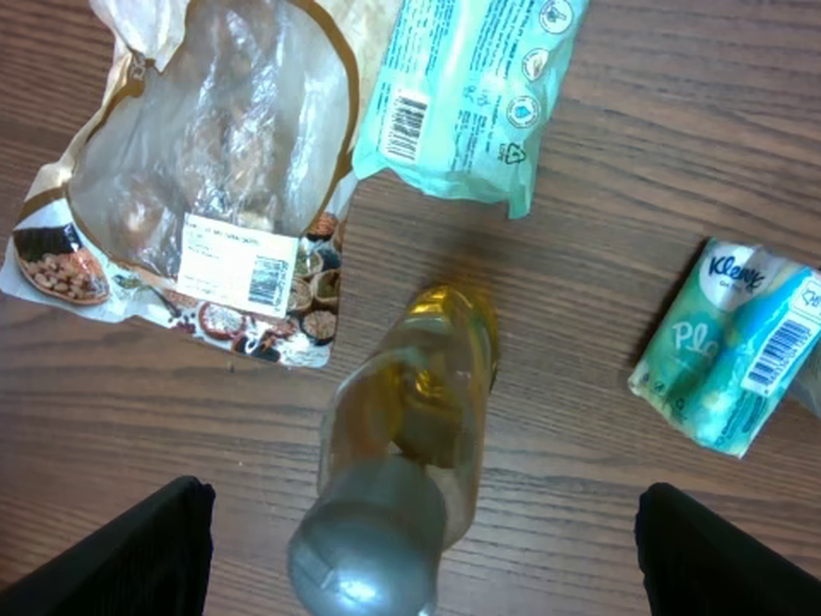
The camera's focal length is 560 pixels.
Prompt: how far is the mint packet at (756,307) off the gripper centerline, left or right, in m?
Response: 0.115 m to the right

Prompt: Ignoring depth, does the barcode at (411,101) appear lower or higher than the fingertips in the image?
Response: Higher

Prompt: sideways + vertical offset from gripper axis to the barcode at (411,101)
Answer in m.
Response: 0.012 m to the left / 0.053 m up

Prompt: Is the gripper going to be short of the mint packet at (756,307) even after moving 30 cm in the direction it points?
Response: No

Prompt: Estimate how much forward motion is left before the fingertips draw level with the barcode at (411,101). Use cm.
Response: 16.6 cm

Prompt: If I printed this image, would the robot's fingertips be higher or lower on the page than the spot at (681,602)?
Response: Higher

